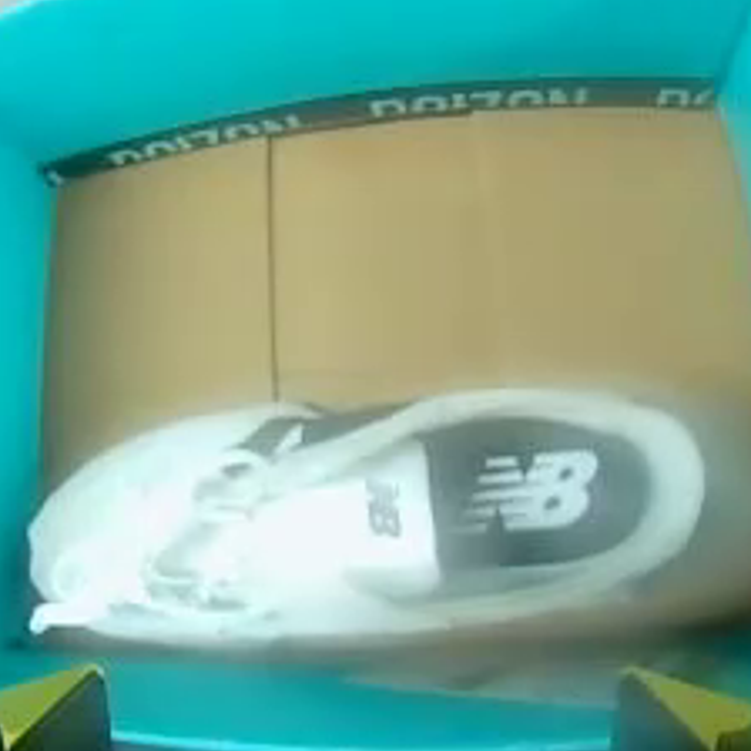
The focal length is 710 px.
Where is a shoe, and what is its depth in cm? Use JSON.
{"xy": [447, 514], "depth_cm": 23.4}
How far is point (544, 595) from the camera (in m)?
0.226
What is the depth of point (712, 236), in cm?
31.9
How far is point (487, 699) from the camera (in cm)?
20.9
